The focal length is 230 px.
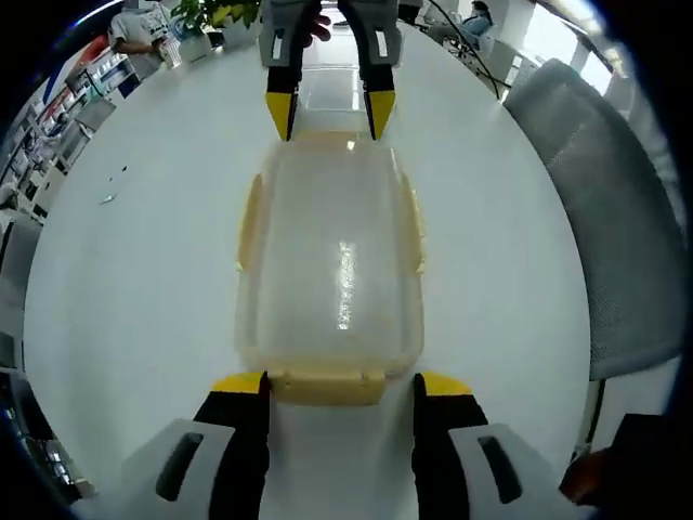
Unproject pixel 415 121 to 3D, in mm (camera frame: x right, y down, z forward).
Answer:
(75, -154, 197)

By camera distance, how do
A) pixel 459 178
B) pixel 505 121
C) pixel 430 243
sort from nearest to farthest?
pixel 430 243
pixel 459 178
pixel 505 121

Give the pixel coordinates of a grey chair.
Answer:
(606, 184)

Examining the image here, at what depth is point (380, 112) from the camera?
14.4cm

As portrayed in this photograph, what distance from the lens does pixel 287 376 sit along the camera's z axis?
0.323 feet

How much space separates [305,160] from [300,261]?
0.280 feet

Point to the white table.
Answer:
(141,271)

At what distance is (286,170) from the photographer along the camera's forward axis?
16.3cm

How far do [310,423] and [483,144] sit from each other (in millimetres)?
295

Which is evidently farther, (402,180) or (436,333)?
(402,180)

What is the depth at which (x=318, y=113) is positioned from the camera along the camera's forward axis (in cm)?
20.2

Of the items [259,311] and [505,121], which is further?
[505,121]

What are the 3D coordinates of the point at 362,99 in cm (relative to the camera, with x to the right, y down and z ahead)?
(2.1, -19.5, 21.2)

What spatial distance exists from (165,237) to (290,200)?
0.12m

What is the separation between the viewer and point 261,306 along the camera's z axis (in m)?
0.13

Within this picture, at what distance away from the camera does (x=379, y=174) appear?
166 millimetres

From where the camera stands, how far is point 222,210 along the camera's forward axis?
0.523 feet

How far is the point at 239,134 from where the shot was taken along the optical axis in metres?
0.19

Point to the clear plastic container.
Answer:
(330, 260)

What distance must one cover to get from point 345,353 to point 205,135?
0.27 meters
